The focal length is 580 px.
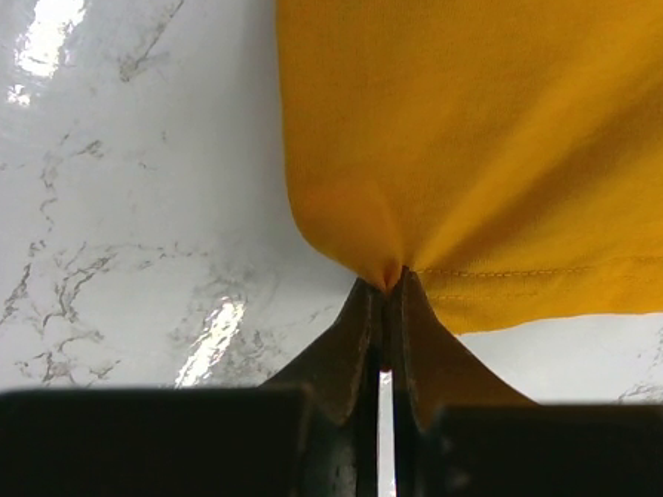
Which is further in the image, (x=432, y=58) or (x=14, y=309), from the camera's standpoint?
(x=14, y=309)

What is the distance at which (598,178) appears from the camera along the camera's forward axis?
0.139 metres

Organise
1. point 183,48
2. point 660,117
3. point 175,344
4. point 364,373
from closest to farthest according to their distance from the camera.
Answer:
point 364,373
point 183,48
point 660,117
point 175,344

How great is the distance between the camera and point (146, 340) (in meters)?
0.155

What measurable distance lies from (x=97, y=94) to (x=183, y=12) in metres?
0.024

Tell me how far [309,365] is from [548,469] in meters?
0.061

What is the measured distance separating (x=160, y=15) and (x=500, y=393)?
88 mm

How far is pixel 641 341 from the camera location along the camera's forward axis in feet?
0.598

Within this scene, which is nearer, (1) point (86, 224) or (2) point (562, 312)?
(1) point (86, 224)

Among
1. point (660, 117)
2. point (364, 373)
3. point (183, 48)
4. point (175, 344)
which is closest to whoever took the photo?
point (364, 373)

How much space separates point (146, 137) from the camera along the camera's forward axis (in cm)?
12.2

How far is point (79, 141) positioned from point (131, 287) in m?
0.038

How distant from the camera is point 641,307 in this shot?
0.170 m

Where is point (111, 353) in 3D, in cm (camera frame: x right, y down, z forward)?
(-5.5, 2.7, 15.6)

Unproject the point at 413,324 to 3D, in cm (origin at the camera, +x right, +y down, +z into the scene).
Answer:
(1.5, 1.4, 10.5)

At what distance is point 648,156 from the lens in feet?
0.451

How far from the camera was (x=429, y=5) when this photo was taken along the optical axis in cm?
11.2

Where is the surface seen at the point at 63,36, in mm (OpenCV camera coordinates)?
(-49, -39, 109)

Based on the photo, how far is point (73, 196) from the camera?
0.421ft

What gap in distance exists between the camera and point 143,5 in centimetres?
10.7

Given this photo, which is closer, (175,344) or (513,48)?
(513,48)

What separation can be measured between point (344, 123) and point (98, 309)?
0.246 feet

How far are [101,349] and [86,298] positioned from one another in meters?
0.017
